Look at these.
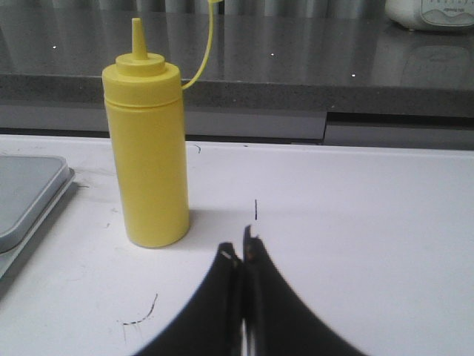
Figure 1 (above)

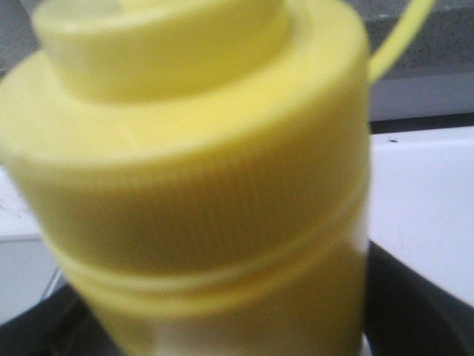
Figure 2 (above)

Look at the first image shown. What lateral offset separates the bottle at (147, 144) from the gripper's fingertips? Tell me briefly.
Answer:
Should be 7.4 centimeters to the left.
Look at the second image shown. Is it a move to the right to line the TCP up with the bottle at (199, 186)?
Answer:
no
